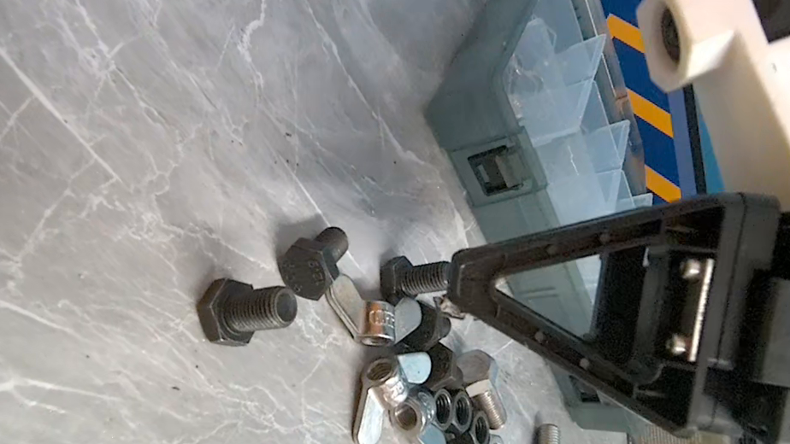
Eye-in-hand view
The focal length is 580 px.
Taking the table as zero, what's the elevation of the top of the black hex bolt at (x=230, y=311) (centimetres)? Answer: 3.3 centimeters
